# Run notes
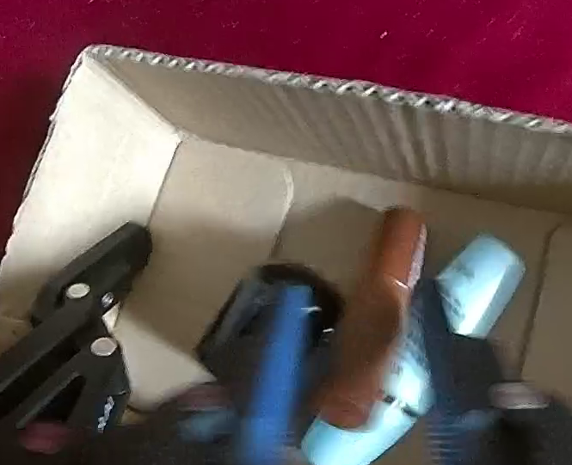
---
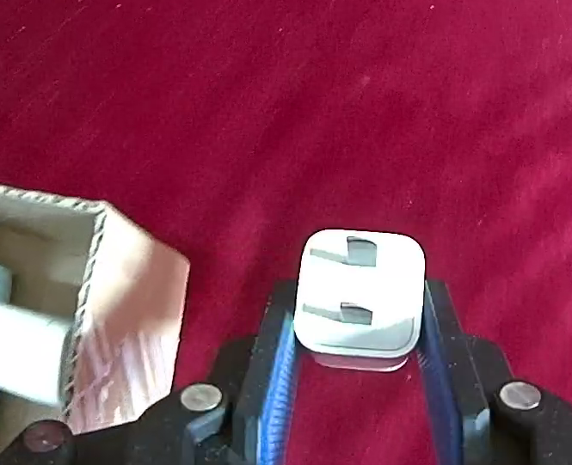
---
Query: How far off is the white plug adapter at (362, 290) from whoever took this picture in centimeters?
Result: 11.2 cm
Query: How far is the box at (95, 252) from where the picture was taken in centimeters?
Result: 12.6 cm
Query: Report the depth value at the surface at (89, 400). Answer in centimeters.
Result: 12.5 cm
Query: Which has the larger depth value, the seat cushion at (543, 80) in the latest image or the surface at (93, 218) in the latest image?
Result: the seat cushion at (543, 80) in the latest image
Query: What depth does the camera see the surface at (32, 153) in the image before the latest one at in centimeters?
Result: 23.6 cm
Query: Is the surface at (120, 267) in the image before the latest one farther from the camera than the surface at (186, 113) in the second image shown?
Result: no
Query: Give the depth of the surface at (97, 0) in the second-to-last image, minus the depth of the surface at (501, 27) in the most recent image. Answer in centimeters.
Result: 5.5 cm
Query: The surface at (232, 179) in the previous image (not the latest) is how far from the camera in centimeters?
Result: 19.6 cm
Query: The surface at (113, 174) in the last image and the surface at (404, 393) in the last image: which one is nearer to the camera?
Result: the surface at (404, 393) in the last image
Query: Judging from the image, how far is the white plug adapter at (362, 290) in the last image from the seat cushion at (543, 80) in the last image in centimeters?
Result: 13.0 cm
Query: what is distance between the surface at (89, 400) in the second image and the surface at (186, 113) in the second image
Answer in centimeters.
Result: 12.1 cm
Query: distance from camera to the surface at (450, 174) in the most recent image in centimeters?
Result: 18.2 cm
